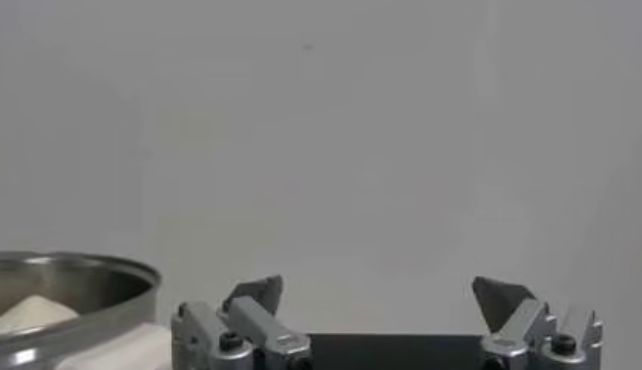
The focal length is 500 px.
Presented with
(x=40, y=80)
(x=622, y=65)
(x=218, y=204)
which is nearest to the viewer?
(x=622, y=65)

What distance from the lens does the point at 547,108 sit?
20.89 inches

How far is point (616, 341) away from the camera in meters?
0.513

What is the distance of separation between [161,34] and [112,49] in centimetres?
7.8

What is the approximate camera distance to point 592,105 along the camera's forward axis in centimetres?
51.6

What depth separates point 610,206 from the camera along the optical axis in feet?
1.679

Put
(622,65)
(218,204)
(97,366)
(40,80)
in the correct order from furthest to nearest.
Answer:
(40,80) > (218,204) > (622,65) > (97,366)

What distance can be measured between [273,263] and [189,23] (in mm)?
334

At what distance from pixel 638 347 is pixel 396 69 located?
0.400m

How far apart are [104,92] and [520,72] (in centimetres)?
54.7

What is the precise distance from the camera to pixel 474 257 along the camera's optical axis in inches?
22.09

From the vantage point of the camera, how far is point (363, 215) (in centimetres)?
60.3

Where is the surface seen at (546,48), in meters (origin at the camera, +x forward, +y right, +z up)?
(0.531, 0.249, 0.151)

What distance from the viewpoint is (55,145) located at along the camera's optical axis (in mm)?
736

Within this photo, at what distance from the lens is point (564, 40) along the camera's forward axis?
0.525 meters

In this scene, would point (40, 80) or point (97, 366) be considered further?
point (40, 80)

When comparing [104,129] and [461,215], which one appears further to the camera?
[104,129]

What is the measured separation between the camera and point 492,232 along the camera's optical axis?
554 mm

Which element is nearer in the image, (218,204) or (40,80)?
(218,204)

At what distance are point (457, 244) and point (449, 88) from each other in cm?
18.0

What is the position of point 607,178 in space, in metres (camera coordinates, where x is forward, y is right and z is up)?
(0.512, 0.306, 0.006)

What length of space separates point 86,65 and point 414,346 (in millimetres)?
697

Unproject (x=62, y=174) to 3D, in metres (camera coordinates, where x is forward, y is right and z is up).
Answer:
(0.733, -0.364, 0.016)
